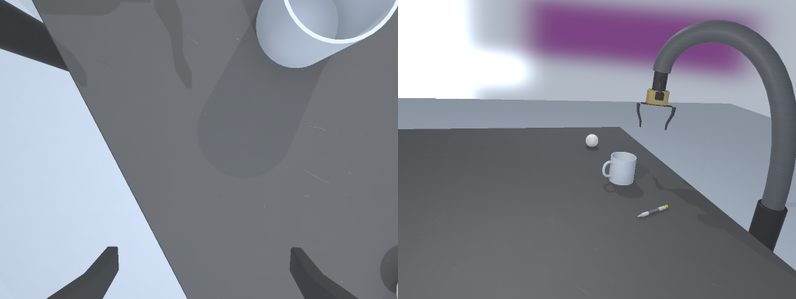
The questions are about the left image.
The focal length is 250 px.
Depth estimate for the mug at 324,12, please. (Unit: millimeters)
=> Estimated at 265 mm.
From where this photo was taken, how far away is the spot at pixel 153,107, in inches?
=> It's about 11.3 in away.
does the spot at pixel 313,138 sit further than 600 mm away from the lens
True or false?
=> False.
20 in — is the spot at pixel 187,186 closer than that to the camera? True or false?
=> True.
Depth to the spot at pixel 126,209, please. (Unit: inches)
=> Roughly 41.9 in from the viewpoint.
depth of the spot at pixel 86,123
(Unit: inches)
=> About 40.3 in.
